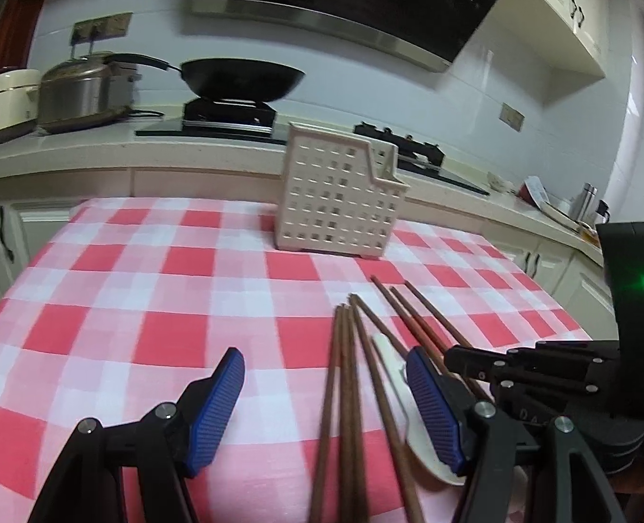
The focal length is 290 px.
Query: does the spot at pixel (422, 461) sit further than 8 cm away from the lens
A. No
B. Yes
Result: B
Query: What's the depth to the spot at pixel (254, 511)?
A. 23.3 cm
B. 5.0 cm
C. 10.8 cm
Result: C
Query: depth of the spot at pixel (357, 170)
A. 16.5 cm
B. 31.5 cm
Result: B
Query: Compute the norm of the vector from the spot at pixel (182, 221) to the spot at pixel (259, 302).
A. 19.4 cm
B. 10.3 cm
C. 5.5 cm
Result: A
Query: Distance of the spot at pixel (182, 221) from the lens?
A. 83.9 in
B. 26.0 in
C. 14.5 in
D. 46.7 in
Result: C
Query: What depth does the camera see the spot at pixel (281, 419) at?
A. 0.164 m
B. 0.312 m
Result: A
